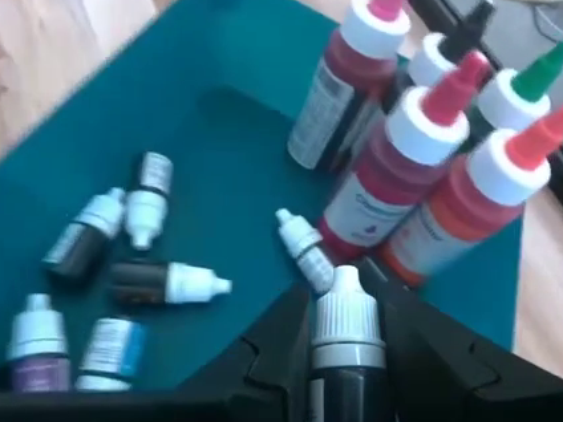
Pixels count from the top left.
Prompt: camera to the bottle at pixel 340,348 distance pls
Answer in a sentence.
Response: The distance from the camera to the bottle at pixel 340,348 is 8.4 cm.

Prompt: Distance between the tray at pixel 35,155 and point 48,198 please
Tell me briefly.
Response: Straight-line distance, the tray at pixel 35,155 to point 48,198: 2.1 cm.

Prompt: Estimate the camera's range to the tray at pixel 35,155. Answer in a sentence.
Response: The distance from the camera to the tray at pixel 35,155 comes out to 15.2 cm.

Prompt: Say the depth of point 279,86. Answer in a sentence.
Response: As far as I can tell, point 279,86 is 26.0 cm from the camera.

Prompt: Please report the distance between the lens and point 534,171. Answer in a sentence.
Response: Seen from the camera, point 534,171 lies at a depth of 15.4 cm.

